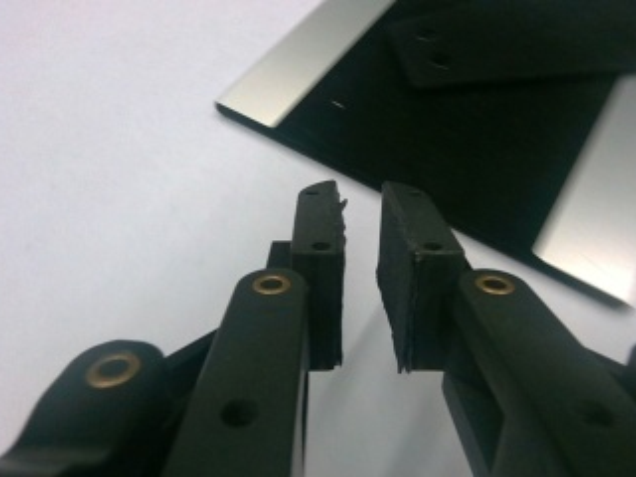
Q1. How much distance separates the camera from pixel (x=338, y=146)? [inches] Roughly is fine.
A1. Approximately 6 in

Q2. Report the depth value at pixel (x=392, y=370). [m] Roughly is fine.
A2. Approximately 0.12 m

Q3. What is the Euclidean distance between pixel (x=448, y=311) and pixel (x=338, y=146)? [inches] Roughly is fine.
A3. Approximately 4 in

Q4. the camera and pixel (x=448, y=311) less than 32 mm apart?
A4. No

